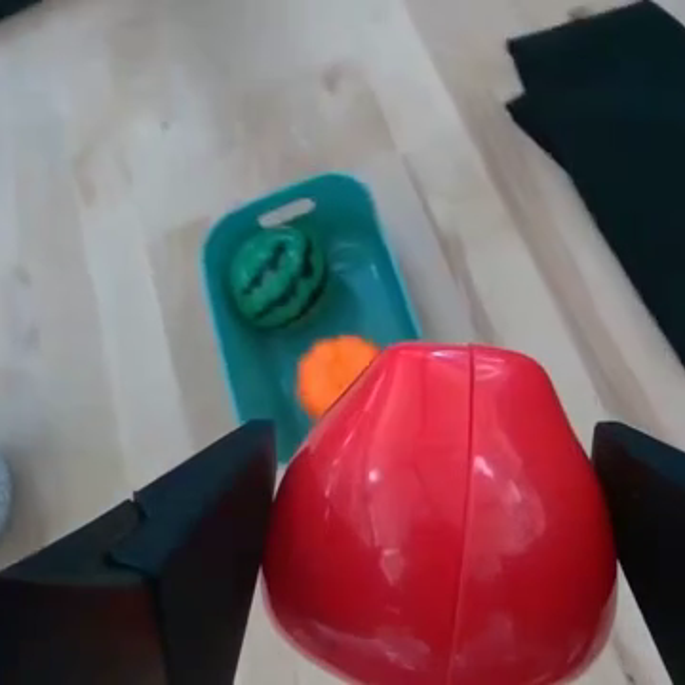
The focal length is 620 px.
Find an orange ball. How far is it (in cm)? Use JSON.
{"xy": [339, 354], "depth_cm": 32.6}
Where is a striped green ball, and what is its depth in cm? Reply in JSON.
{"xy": [280, 273], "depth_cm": 32.6}
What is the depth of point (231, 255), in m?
0.348
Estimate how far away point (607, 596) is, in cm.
8.6
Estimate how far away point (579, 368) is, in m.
0.336
